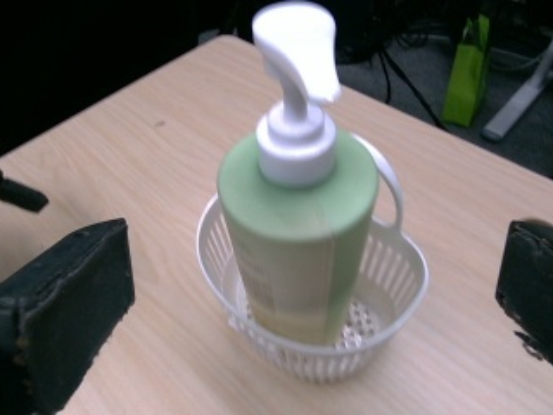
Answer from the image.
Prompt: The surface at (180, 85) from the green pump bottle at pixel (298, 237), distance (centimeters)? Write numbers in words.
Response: Forty-seven centimetres.

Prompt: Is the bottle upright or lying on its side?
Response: upright

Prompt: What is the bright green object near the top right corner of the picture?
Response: a bright green bag or box

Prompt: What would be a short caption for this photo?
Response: Pump bottle in a white basket on a wooden table

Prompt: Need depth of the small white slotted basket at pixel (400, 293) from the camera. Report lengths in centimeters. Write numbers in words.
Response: Twenty-seven centimetres.

